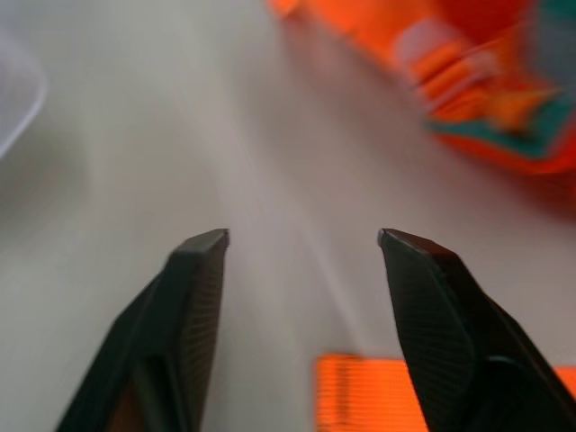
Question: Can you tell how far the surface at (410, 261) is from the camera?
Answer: Maybe 0.079m.

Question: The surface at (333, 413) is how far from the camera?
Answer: Maybe 0.113m.

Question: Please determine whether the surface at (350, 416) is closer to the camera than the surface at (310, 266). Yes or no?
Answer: yes

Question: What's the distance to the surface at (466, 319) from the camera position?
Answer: Roughly 0.060m from the viewpoint.

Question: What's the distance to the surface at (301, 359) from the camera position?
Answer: I'd say 0.124m.

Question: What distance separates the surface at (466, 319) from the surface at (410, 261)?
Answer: About 0.020m.

